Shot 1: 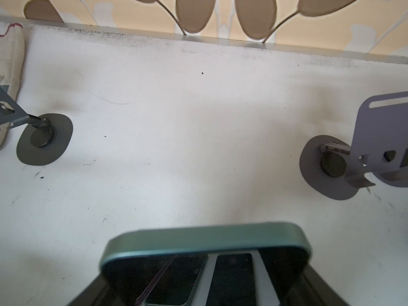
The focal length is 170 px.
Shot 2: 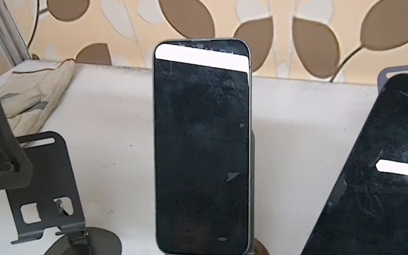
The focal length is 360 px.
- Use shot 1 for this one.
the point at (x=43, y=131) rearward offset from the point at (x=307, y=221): 5.3 cm.
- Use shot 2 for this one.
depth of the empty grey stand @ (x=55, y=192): 31.2 cm.
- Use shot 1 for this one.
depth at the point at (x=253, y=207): 22.8 cm.
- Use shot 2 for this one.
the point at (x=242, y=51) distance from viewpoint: 25.2 cm.
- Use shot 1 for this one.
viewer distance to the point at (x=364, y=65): 29.2 cm.
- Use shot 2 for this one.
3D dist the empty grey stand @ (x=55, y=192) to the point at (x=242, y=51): 19.4 cm.
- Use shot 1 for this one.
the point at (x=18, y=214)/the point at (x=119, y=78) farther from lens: The point at (x=119, y=78).
